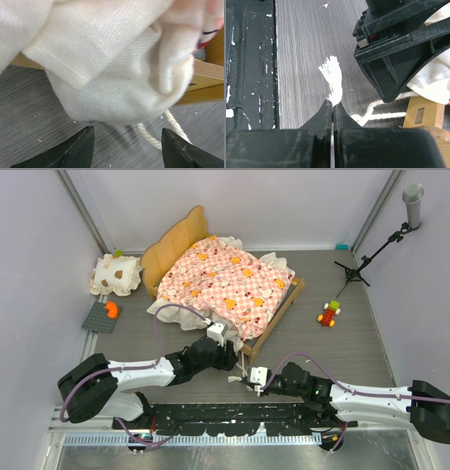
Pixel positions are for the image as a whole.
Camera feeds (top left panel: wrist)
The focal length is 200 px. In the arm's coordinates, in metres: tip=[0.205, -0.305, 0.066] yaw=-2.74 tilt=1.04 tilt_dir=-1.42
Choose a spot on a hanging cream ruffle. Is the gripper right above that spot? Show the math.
Hanging cream ruffle: pixel (120, 85)
Spot straight below the gripper: (108, 132)
Offset right in the picture ≈ -0.021 m, ignoring height (the point only appears right of the landing spot because of the viewpoint)
Offset up in the picture ≈ 0.025 m
Picture right, in the arm's axes = (cos(yaw), sin(yaw)) = (cos(-2.74), sin(-2.74)) = (-0.920, -0.391)
Picture up, in the arm's axes = (-sin(yaw), cos(yaw)) = (0.391, -0.920)
Move = offset right × picture right + offset up × picture up = -0.021 × (-0.920, -0.391) + 0.025 × (0.391, -0.920) = (0.029, -0.015) m
Target = tip + move = (0.205, -0.305) + (0.029, -0.015) = (0.234, -0.320) m
Length of the move = √(0.029² + (-0.015)²) = 0.033 m
Lined up (within 0.02 m)? 0.033 ≥ 0.02, so no
